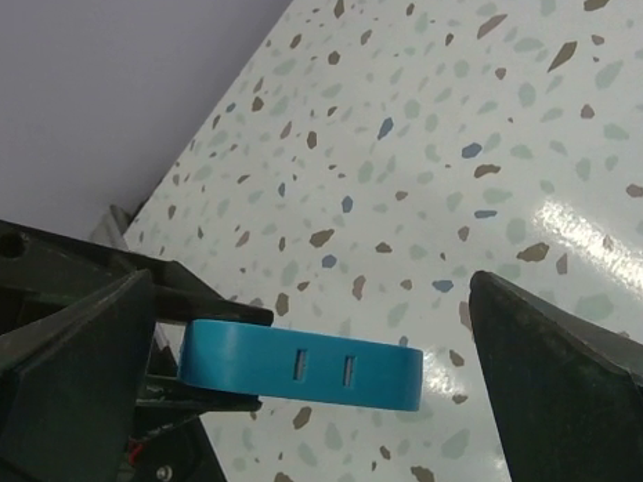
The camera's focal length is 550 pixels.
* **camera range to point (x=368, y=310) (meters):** 0.414
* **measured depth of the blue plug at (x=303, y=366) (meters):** 0.133
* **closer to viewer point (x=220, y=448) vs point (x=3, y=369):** point (x=3, y=369)
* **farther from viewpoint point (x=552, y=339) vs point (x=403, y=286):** point (x=403, y=286)
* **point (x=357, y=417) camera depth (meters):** 0.390
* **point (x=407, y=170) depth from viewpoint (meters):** 0.434
